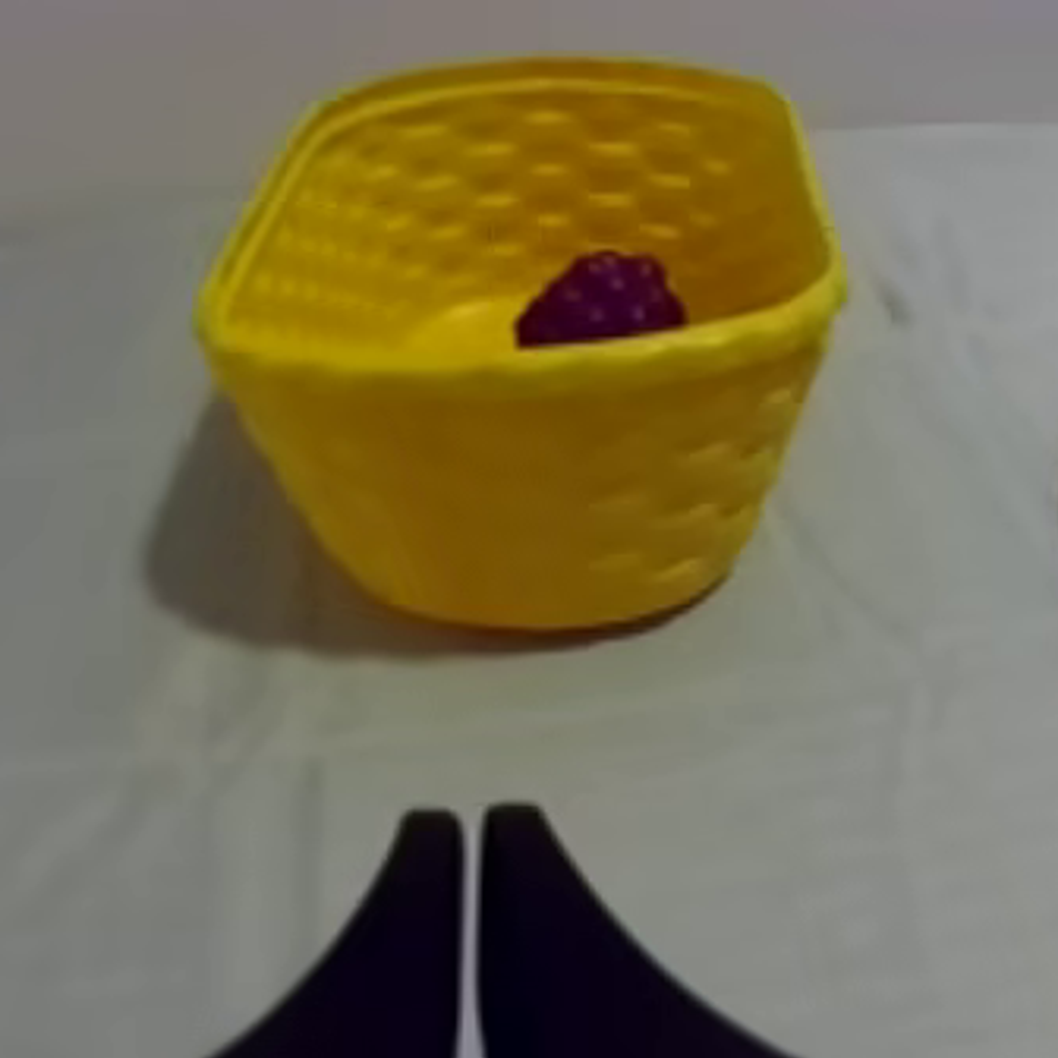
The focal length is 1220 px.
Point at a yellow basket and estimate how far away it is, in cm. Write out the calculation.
Pixel: (530, 483)
Edge pixels: (206, 344), (823, 344)
Apparent span = 823 - 206 = 617 px
True span ~ 17.3 cm
Distance = focal length * true span / apparent span = 1220 * 17.3 / 617 = 34.2 cm
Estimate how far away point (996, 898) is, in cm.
30.1
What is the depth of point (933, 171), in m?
0.601
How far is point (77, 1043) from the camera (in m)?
0.309
